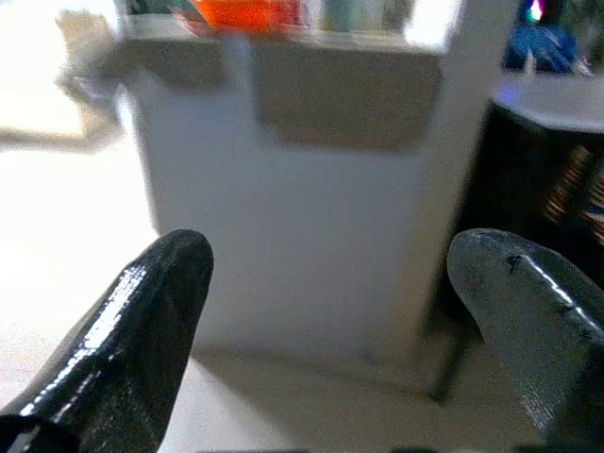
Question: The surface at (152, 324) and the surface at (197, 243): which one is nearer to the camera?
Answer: surface at (152, 324)

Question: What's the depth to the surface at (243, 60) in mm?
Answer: 656

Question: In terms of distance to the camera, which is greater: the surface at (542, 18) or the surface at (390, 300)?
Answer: surface at (542, 18)

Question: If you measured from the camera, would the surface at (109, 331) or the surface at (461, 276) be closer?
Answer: surface at (109, 331)

